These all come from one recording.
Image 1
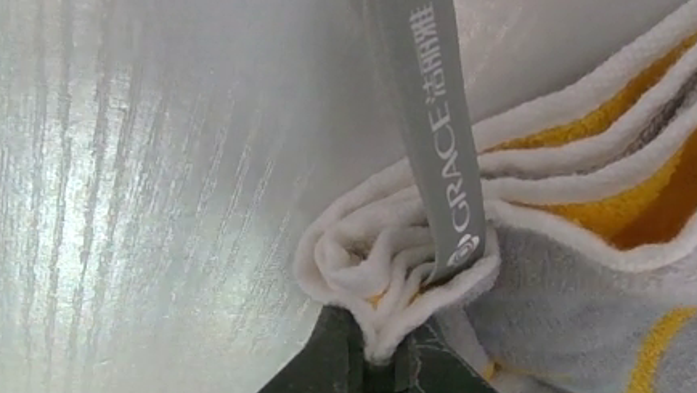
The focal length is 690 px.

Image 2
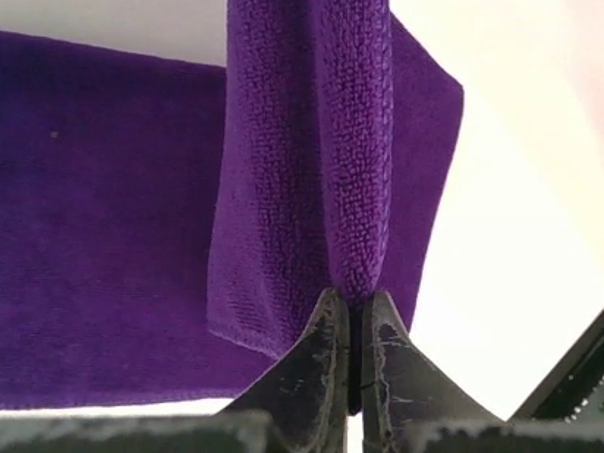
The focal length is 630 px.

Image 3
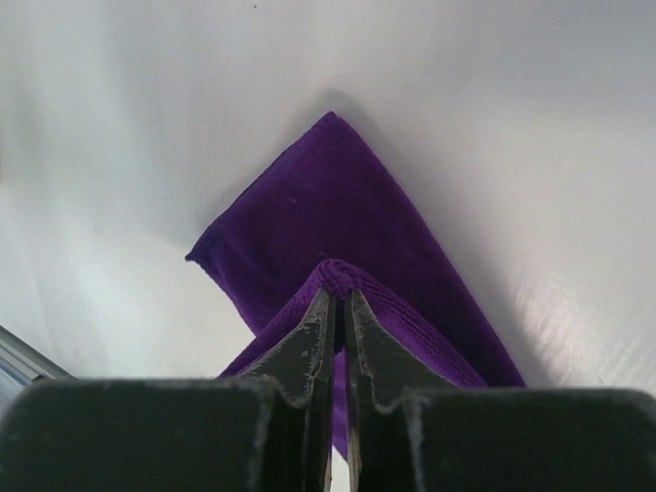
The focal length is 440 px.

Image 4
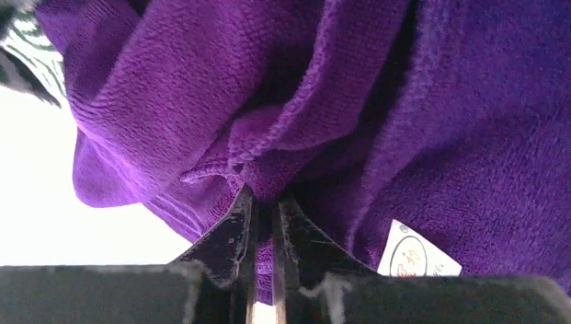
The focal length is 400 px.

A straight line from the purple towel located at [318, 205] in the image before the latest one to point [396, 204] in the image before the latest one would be 0.04m long.
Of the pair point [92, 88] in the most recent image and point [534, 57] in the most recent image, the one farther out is point [92, 88] in the most recent image.
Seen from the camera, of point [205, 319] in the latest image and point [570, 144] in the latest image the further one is point [570, 144] in the latest image.
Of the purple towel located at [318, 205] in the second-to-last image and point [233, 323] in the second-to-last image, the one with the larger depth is point [233, 323] in the second-to-last image.
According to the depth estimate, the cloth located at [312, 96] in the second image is 0.15m from the camera.
